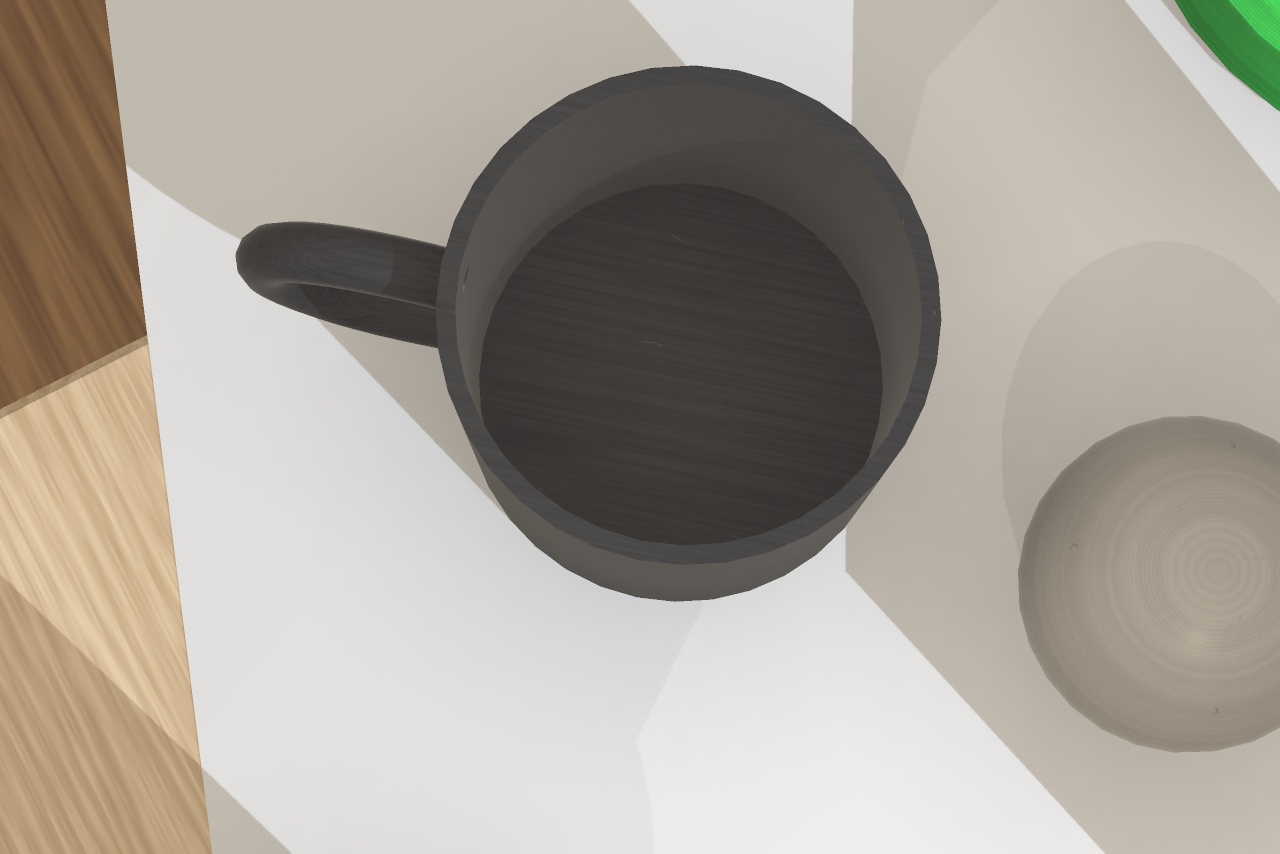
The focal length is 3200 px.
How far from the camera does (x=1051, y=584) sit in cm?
52.6

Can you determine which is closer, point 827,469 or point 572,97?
point 572,97

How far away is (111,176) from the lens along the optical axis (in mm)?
1203

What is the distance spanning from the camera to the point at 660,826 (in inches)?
22.14

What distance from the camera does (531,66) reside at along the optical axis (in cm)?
57.9

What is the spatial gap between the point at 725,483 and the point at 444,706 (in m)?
0.063

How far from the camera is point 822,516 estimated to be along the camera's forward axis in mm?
488

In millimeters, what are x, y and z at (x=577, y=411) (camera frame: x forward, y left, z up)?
(567, 11, 3)

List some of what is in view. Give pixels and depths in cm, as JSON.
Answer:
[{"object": "ball", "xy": [1162, 584], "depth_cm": 51.2}]

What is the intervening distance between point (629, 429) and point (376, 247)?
8.1 cm

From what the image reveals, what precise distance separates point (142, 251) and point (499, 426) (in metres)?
0.072

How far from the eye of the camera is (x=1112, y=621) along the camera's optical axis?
1.695 ft

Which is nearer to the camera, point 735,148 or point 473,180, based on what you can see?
point 735,148

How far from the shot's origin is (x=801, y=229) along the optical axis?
22.50 inches

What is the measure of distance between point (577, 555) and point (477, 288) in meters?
0.048

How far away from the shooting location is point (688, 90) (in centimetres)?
50.0

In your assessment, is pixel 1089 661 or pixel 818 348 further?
pixel 818 348

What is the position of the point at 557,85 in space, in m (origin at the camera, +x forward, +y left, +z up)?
(0.579, 0.015, 0.062)
